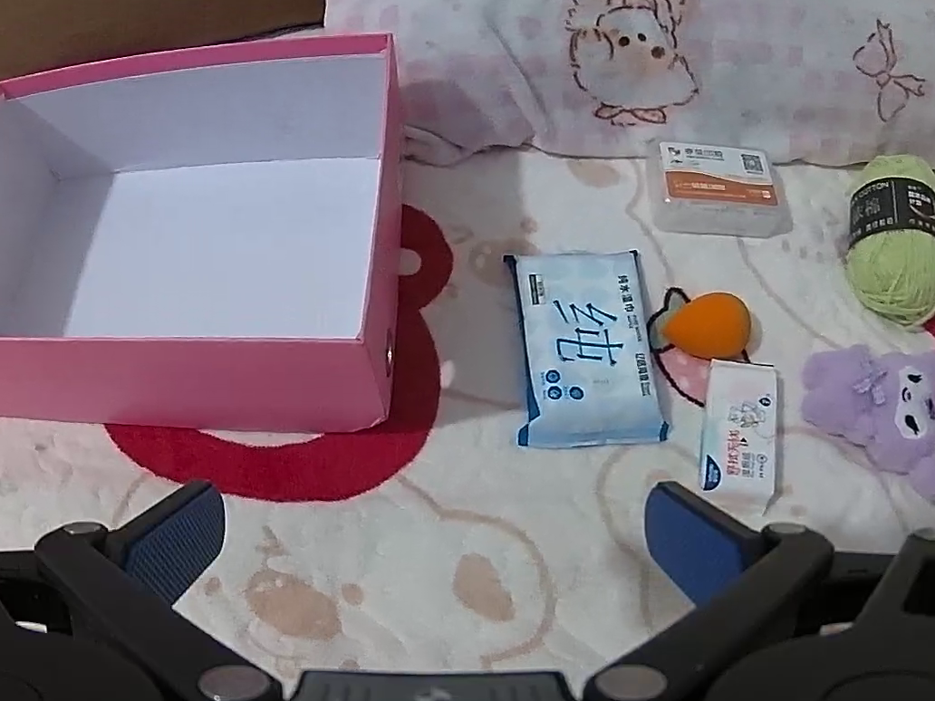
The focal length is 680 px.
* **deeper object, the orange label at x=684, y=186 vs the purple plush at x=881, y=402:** orange label
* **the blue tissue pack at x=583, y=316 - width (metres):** 0.073
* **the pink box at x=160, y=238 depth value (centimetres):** 45.9
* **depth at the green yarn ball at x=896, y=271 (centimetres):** 35.3
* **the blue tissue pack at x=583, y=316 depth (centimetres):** 39.4
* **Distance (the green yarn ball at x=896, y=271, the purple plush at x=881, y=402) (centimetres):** 8.4
